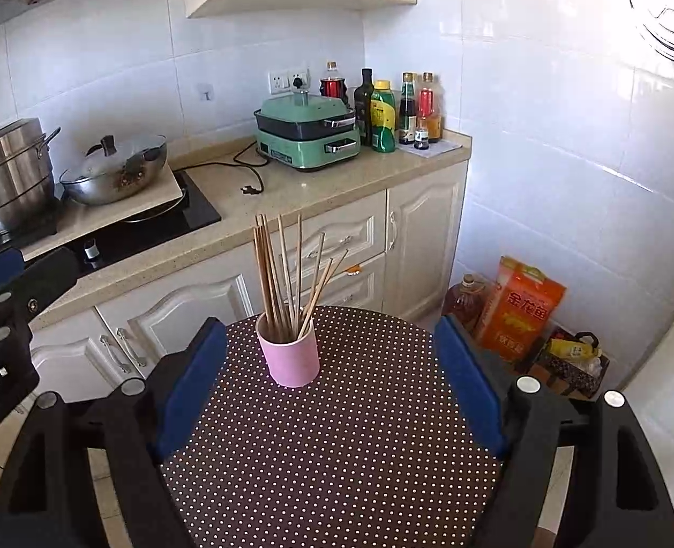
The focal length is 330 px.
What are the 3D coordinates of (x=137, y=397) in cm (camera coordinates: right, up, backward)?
(-4.9, -3.2, -6.7)

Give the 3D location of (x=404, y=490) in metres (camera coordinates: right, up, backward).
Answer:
(0.089, -0.292, -0.367)

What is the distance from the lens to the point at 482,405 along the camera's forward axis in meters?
0.077

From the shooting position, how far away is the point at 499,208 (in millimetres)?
1028

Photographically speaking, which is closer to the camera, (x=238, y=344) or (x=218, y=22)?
(x=238, y=344)

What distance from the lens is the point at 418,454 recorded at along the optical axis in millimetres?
406

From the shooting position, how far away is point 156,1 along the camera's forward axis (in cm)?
68.6

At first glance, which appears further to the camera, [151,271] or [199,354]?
[151,271]

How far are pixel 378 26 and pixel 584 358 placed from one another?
1480 mm

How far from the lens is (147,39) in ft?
2.466

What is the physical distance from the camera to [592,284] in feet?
2.680

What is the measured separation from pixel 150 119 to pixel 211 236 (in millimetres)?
612

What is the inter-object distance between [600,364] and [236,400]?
1130 millimetres

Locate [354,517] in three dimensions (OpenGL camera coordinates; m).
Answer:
(0.024, -0.315, -0.338)

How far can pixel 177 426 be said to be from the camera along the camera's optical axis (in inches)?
2.74

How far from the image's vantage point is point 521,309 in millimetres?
1058

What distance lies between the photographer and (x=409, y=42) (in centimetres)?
99.1

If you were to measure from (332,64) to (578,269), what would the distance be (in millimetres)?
1132

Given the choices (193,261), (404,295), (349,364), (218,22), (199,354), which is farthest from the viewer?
(404,295)

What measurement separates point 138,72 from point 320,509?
1241 millimetres

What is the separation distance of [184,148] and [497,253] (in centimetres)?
120.7

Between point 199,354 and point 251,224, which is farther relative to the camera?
point 251,224

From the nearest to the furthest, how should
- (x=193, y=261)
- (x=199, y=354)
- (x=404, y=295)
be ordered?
(x=199, y=354), (x=193, y=261), (x=404, y=295)
